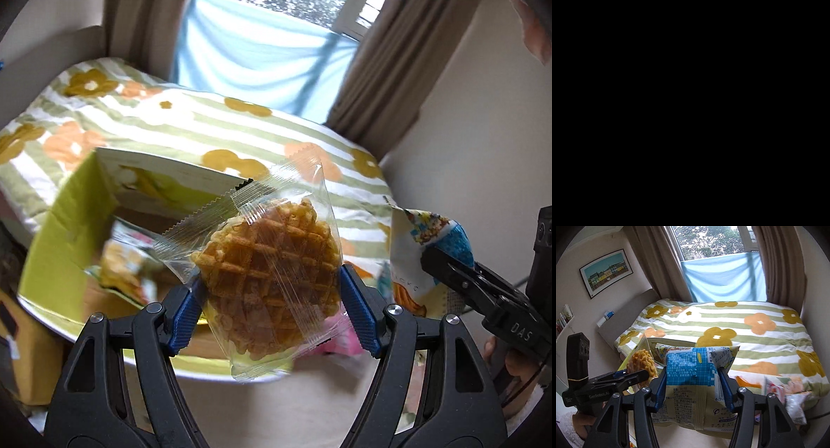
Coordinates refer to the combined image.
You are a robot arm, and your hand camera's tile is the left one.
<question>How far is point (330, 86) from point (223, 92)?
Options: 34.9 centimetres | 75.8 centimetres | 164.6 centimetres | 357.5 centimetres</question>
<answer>75.8 centimetres</answer>
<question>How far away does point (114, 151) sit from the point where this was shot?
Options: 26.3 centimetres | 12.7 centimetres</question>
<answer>26.3 centimetres</answer>
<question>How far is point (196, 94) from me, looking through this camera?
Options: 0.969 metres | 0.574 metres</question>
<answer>0.969 metres</answer>
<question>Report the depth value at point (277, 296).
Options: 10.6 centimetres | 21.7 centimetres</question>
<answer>10.6 centimetres</answer>
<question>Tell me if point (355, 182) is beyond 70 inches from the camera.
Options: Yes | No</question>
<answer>No</answer>
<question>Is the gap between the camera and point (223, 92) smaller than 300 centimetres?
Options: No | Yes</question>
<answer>Yes</answer>
